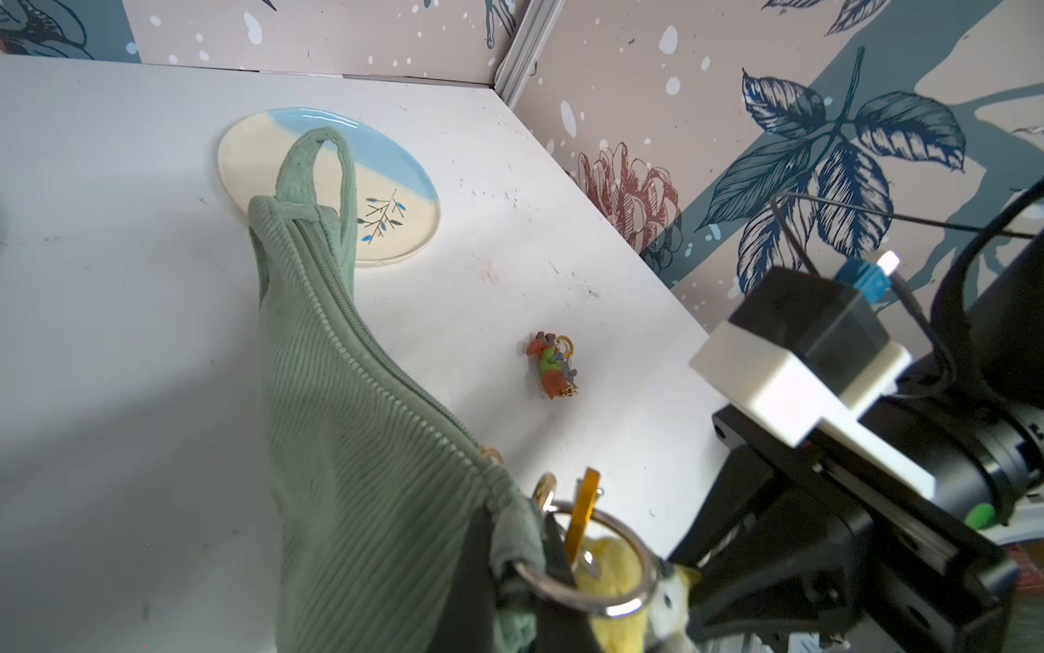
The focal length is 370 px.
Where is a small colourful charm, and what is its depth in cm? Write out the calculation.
Position in the image: (545, 347)
Endpoints: (548, 333), (555, 396)
Apparent span = sqrt((555 - 548)^2 + (396 - 333)^2) = 63 px
Actual span ≈ 7.1 cm
Distance = focal length * actual span / apparent span = 370 * 7.1 / 63 = 41.7 cm
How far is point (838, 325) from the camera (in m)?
0.104
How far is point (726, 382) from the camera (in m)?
0.120
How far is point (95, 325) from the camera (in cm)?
23.3
